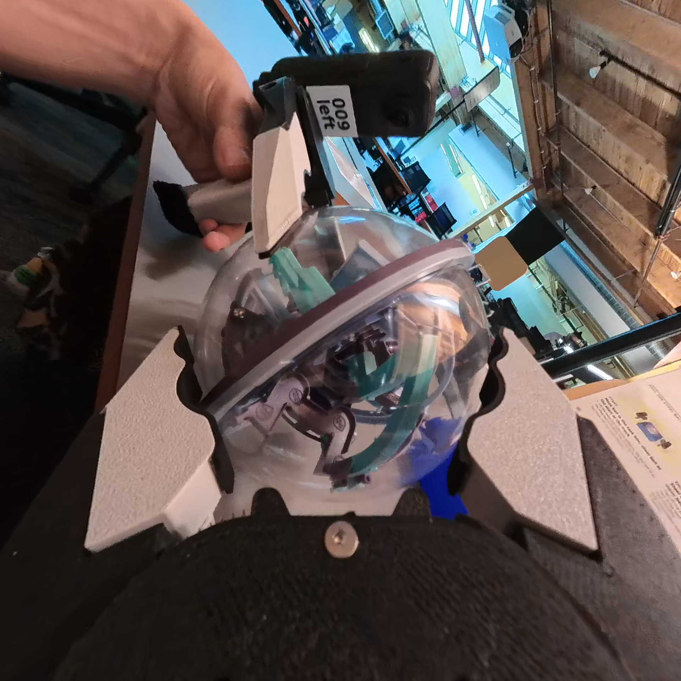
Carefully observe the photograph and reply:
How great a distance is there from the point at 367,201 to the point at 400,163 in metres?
4.275

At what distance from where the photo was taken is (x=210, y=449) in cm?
6.9

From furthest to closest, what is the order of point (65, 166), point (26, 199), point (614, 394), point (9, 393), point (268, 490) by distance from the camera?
point (65, 166), point (26, 199), point (614, 394), point (9, 393), point (268, 490)

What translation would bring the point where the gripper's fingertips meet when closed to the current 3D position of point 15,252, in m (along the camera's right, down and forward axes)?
(-0.871, -0.223, 0.613)

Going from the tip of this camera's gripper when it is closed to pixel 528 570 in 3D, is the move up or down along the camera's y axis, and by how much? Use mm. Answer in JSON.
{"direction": "down", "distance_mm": 52}

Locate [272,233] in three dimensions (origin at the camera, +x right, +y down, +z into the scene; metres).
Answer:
(-0.025, -0.039, 0.105)

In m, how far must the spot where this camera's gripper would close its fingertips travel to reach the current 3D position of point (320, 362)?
0.055

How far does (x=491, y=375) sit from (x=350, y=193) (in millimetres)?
735

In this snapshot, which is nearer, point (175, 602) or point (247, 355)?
point (175, 602)

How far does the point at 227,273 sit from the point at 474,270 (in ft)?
7.248

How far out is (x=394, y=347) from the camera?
10.3 cm

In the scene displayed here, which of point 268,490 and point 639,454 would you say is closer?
point 268,490

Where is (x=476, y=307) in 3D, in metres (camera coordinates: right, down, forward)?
(0.057, -0.014, 0.121)

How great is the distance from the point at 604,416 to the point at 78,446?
0.642 m

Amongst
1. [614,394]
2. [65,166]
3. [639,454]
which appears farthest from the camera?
[65,166]

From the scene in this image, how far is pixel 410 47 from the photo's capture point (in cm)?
489.6

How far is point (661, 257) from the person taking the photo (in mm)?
4559

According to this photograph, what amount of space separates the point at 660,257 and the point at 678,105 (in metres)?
2.352

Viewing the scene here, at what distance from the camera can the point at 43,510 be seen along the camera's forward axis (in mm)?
57

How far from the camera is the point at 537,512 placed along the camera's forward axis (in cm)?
5.7

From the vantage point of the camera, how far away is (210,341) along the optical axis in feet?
0.386

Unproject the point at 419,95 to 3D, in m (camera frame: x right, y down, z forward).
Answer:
(0.049, -0.151, 0.176)

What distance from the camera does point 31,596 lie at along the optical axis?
0.151 feet

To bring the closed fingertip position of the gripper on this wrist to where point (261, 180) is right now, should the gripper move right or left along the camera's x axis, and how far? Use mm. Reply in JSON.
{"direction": "left", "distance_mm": 32}

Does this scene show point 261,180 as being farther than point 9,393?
No

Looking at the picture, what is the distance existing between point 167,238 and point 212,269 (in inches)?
1.48

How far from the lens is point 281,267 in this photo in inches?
4.27
